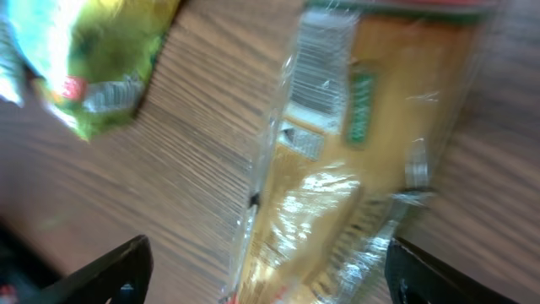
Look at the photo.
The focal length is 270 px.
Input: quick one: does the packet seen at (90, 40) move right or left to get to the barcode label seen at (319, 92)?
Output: right
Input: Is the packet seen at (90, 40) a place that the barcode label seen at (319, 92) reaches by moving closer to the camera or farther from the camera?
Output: farther
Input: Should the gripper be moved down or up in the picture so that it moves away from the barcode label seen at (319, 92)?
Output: down
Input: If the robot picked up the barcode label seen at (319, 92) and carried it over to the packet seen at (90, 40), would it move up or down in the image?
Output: up
